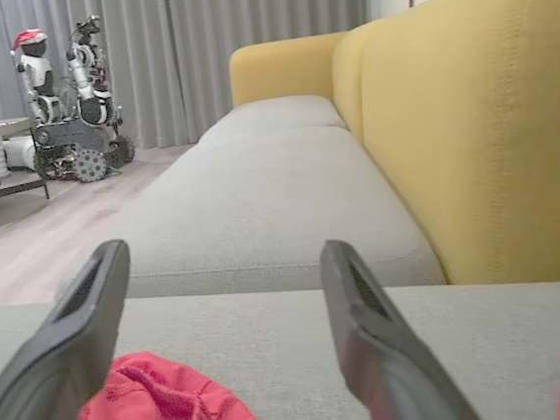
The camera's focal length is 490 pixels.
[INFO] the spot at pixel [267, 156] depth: 118.7 cm
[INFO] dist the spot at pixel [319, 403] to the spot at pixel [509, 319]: 18.7 cm
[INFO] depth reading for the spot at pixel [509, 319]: 41.4 cm
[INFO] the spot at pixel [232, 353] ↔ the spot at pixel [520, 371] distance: 20.0 cm
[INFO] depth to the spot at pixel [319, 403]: 32.0 cm
